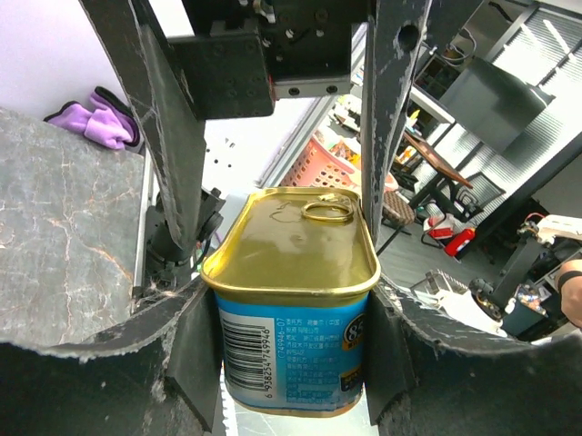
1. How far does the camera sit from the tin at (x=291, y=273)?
10.6 cm.
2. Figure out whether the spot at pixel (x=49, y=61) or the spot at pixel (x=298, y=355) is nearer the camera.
The spot at pixel (x=298, y=355).
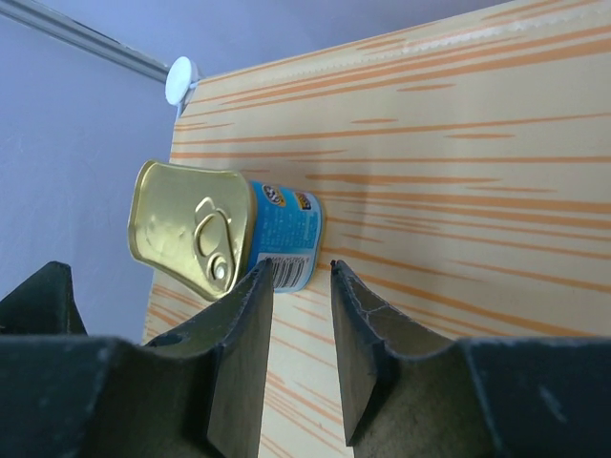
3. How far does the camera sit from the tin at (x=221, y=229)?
14.7 cm.
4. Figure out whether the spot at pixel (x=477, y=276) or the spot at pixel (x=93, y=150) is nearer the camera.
The spot at pixel (x=477, y=276).
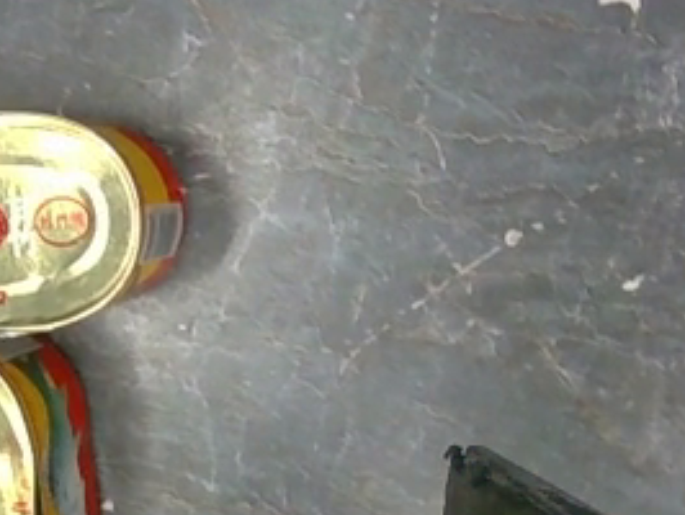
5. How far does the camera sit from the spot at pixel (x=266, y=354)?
33.7 cm.
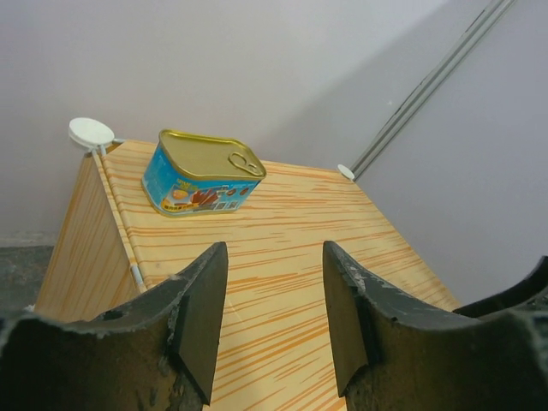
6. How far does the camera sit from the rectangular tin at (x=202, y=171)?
25.6 cm.
